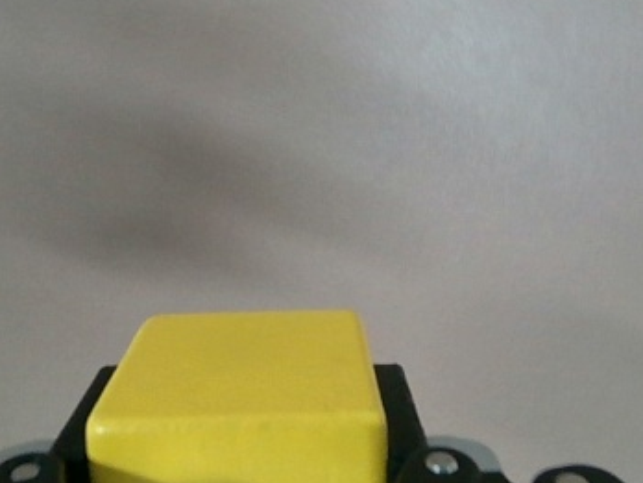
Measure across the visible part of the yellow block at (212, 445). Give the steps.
True size ~ 4.9 cm
Edge pixels: (87, 445), (385, 445)
Size in pixels = 385 - 87 = 298 px
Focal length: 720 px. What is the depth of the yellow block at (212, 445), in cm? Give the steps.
Distance from the camera = focal length * true size / size in pixels = 720 * 4.9 / 298 = 11.8 cm
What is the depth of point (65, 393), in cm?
31.6
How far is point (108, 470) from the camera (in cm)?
11.8
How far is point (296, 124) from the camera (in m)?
0.294
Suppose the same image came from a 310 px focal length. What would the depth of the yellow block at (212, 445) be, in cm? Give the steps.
Distance from the camera = focal length * true size / size in pixels = 310 * 4.9 / 298 = 5.1 cm
